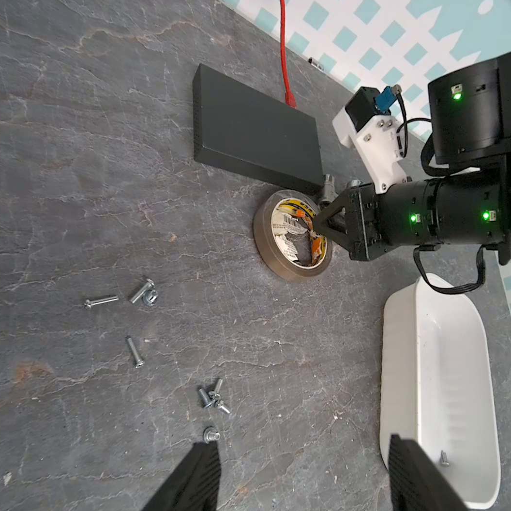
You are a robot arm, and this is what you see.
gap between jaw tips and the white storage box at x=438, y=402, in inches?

I estimate 16.8 in.

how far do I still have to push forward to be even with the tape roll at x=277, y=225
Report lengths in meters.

That'd be 0.291 m.

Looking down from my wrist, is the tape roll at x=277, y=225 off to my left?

Yep

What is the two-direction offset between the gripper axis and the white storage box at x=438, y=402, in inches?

Move the gripper 7.8 in right and 10.4 in down.

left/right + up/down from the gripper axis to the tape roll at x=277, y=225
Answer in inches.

The in-plane displacement from the gripper axis to the tape roll at x=277, y=225 amounts to 0.9 in left and 1.1 in down.

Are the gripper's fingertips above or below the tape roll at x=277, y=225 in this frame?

In the frame, the gripper's fingertips are below the tape roll at x=277, y=225.

